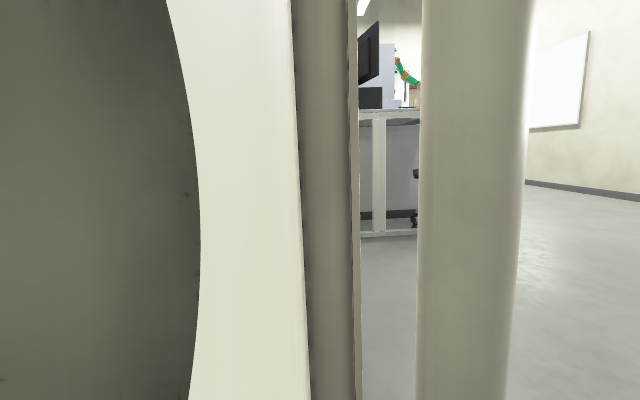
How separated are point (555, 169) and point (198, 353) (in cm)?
500.4

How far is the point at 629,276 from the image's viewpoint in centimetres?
136.8

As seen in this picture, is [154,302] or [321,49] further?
[321,49]

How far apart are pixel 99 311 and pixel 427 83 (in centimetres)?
38.5

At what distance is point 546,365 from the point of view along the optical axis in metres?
0.847

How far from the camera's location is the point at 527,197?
3386 millimetres

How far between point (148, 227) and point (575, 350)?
124.2 cm

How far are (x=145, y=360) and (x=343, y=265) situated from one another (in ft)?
1.118

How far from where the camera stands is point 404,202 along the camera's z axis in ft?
8.579

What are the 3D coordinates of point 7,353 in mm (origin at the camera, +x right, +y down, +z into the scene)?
(-110, 54, 101)

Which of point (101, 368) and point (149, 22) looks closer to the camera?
point (101, 368)

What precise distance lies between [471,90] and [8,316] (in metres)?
0.389

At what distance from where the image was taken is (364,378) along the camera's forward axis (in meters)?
0.825

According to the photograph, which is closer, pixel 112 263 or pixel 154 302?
pixel 112 263

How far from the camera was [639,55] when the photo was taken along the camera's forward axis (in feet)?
9.368

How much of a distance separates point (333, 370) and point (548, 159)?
473.2 centimetres

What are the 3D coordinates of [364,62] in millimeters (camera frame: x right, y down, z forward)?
(316, -976, 2048)

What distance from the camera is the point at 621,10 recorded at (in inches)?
117.87

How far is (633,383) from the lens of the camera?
773mm

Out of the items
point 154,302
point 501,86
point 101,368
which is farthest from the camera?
point 501,86

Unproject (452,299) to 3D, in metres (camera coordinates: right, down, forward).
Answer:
(0.170, 0.127, 0.370)

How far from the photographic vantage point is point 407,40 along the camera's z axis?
558.8 cm

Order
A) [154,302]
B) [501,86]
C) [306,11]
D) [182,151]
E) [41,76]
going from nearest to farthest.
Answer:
1. [41,76]
2. [154,302]
3. [182,151]
4. [501,86]
5. [306,11]
